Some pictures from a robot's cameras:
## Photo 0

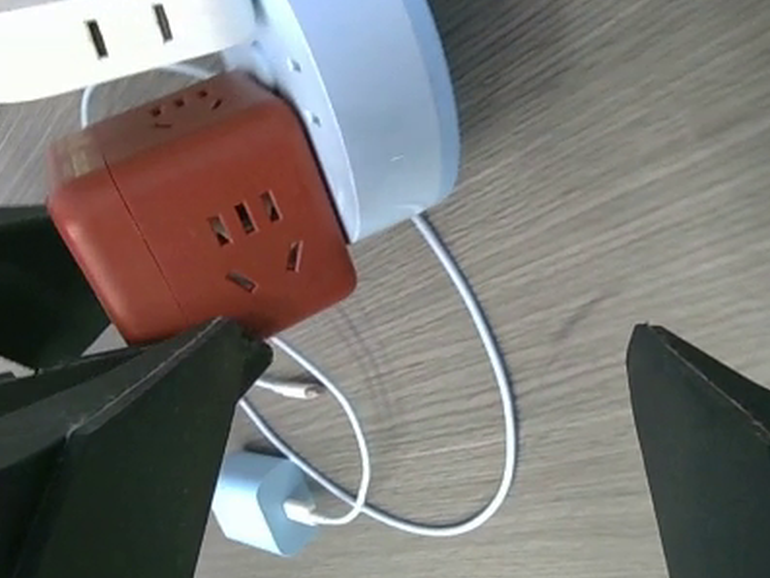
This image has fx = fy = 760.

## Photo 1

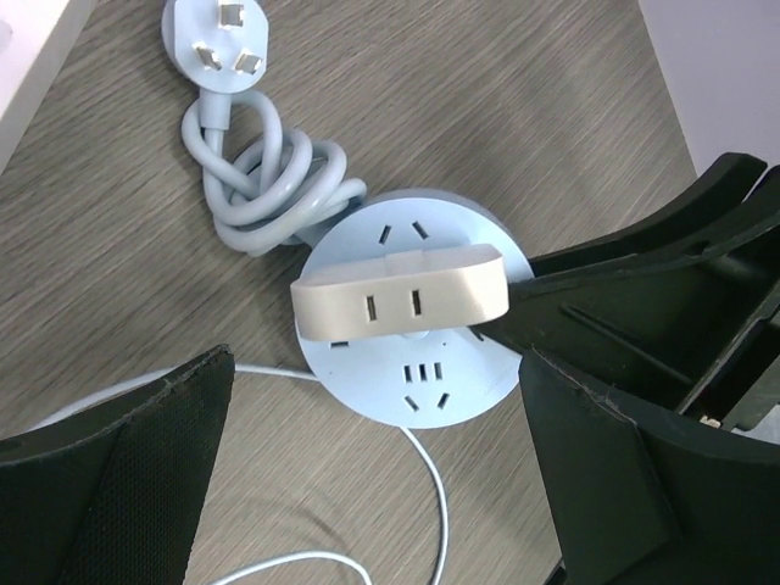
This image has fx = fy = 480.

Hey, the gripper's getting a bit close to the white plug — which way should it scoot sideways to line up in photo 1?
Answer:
Left
